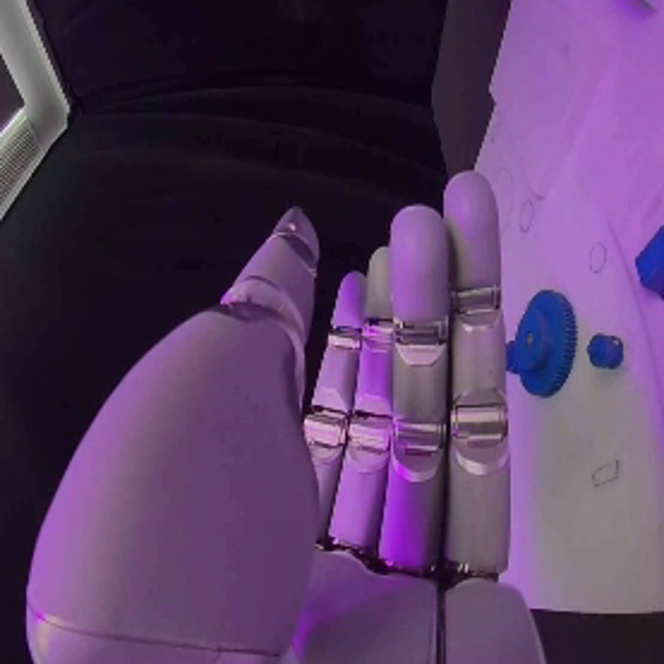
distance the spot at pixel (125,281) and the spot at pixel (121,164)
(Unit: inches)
19.2 inches.

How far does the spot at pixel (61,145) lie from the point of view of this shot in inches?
42.7 inches.

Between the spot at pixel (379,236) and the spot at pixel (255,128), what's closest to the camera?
The spot at pixel (379,236).

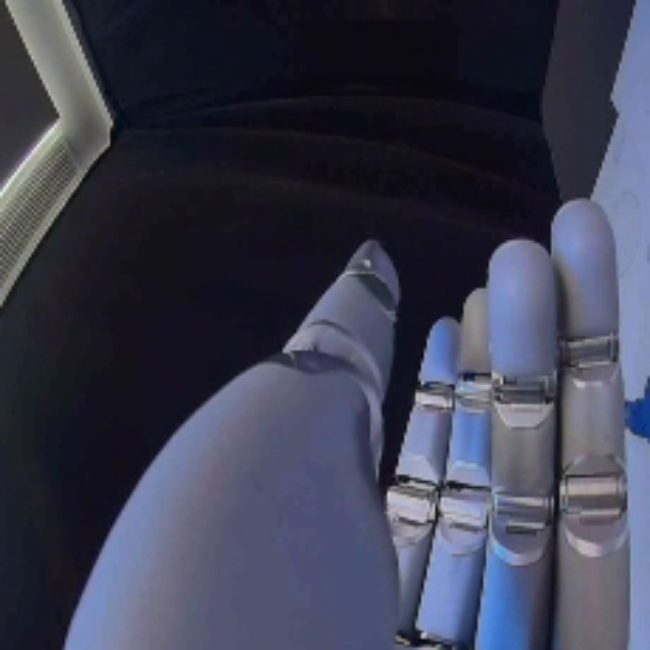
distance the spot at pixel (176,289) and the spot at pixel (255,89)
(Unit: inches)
28.8 inches.

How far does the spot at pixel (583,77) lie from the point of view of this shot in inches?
15.9 inches.

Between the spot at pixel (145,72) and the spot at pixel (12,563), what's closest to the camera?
The spot at pixel (12,563).

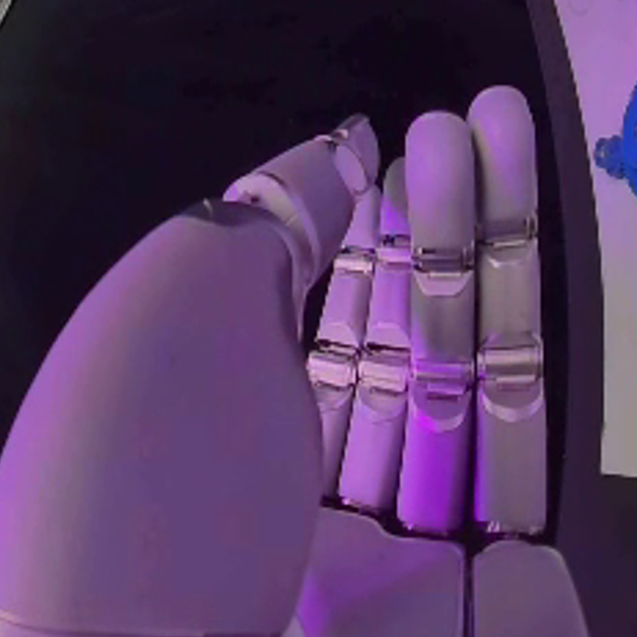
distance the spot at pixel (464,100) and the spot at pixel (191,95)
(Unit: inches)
22.1 inches.

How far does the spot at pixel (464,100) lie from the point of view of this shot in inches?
25.4 inches.

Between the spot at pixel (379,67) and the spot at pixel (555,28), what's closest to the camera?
The spot at pixel (555,28).

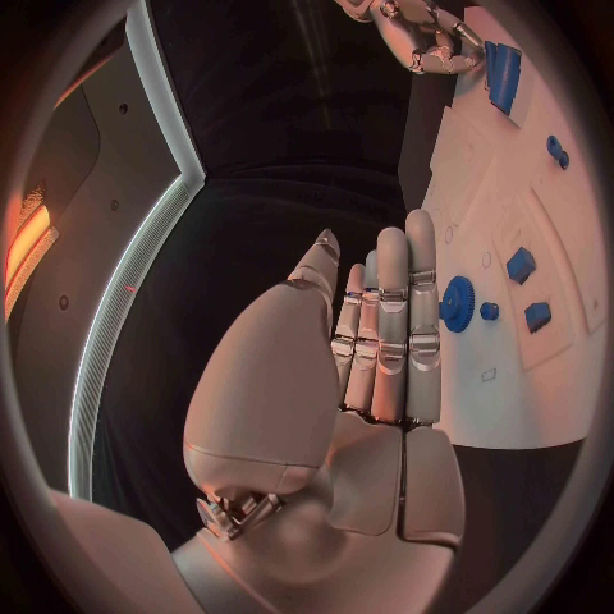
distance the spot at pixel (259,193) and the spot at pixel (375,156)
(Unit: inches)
31.7 inches.

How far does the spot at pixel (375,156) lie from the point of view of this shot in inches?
37.1 inches.

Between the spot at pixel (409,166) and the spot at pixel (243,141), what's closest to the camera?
The spot at pixel (409,166).

